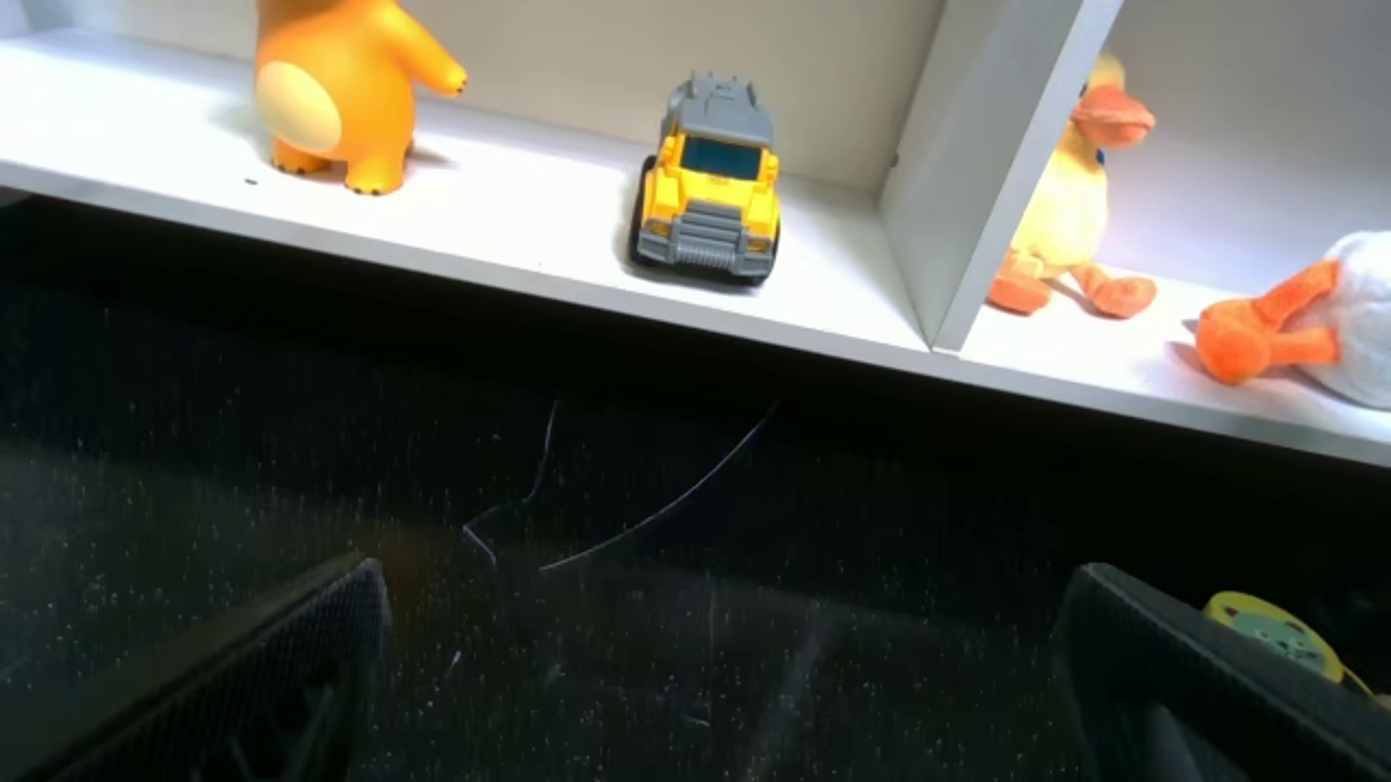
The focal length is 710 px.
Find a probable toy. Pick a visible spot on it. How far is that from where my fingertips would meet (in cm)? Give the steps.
Where the fingertips would meet: pixel (682, 653), depth ≈ 9.6 cm
Probable toy: pixel (707, 209), depth ≈ 28.6 cm
Ahead = object depth − fingertip depth = 28.6 − 9.6 = 19.0 cm
Right of the fingertips ≈ 1.1 cm
Down from the fingertips ≈ -11.0 cm
Distance = √(ahead² + right² + down²) = √(19.0² + 1.1² + (-11.0)²) = 22.0 cm
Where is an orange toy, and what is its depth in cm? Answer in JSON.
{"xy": [344, 51], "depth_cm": 28.6}
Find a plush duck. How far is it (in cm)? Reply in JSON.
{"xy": [1059, 231], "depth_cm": 35.1}
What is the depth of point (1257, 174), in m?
0.40
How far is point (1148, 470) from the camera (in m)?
0.44
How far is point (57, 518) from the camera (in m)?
0.26
